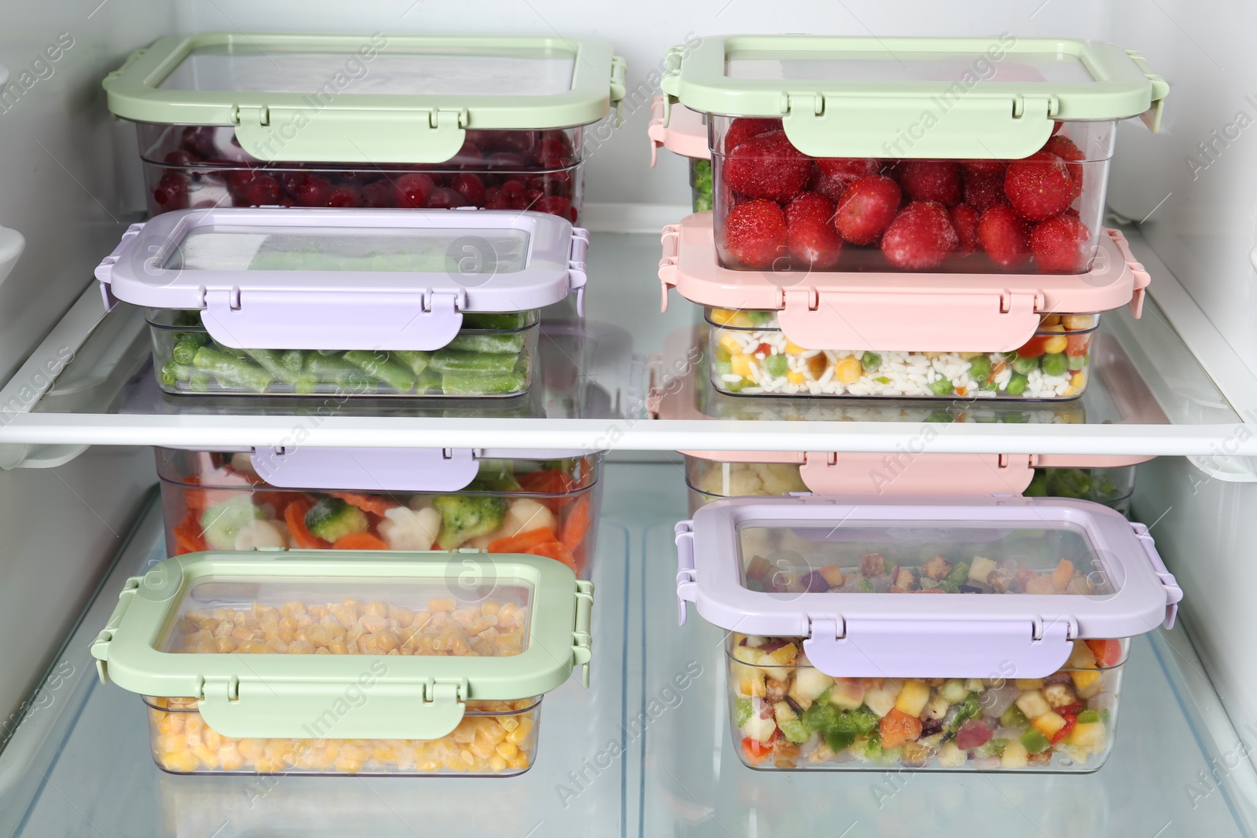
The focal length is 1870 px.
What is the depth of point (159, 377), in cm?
76.1
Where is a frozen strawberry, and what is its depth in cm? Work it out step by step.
Location: (767, 167)
Opposite edges: (724, 166), (811, 170)
Span in pixels = sqrt((811 - 724)**2 + (170 - 166)**2) = 87 px
Real span ~ 3.4 cm
Depth = focal length * real span / span in pixels = 1870 * 3.4 / 87 = 73.1 cm
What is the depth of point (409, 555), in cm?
80.1
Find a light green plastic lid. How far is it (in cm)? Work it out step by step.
Location: (368, 89)
Opposite edges: (107, 89), (624, 89)
Span in pixels = 624 - 107 = 517 px
Real span ~ 22.6 cm
Depth = focal length * real span / span in pixels = 1870 * 22.6 / 517 = 81.7 cm
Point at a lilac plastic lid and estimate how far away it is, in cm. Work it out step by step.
Location: (921, 616)
Opposite edges: (680, 571), (1181, 593)
Span in pixels = sqrt((1181 - 680)**2 + (593 - 571)**2) = 501 px
Real span ~ 20.0 cm
Depth = focal length * real span / span in pixels = 1870 * 20.0 / 501 = 74.7 cm
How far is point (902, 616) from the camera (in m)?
0.729
